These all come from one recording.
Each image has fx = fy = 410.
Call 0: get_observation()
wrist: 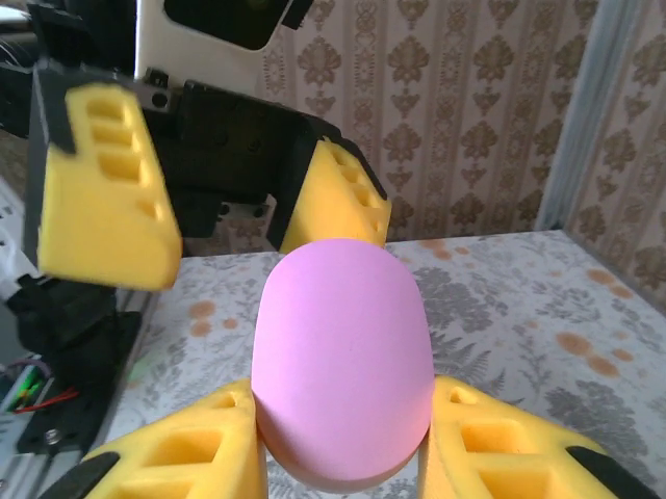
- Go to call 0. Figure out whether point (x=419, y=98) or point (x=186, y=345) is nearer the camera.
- point (x=186, y=345)
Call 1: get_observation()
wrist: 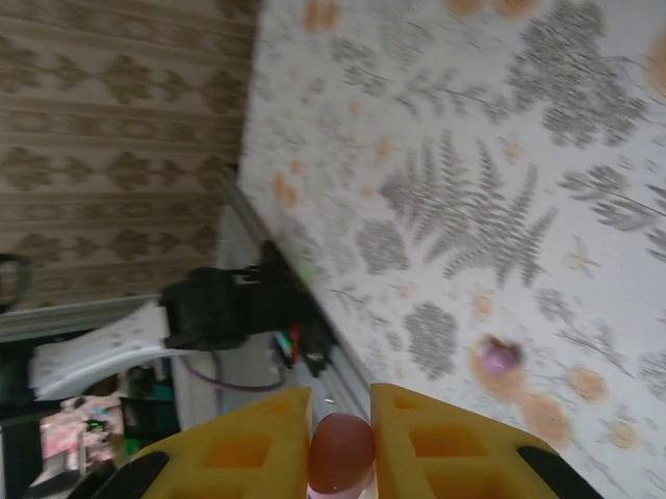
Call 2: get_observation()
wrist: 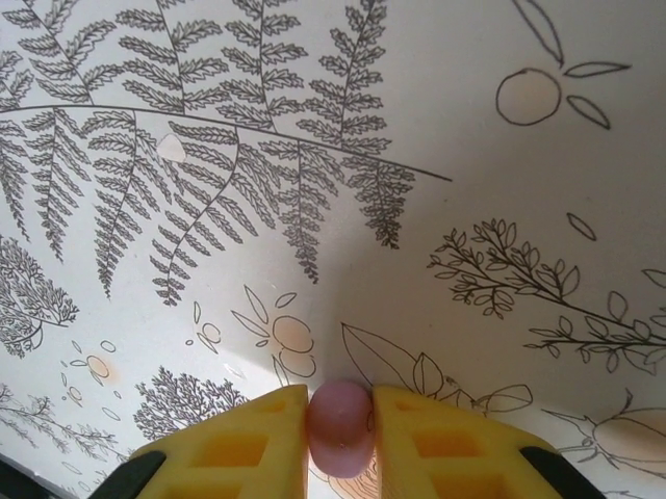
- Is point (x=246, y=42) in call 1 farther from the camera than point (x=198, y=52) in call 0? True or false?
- true
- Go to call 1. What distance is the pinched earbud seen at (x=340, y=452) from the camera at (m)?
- 0.084 meters
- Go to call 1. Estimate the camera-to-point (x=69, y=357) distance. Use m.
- 0.450 meters
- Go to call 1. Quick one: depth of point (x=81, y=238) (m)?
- 0.670 meters
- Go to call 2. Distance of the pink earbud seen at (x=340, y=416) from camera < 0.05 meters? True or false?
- false
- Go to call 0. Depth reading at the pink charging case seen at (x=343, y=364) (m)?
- 0.085 meters
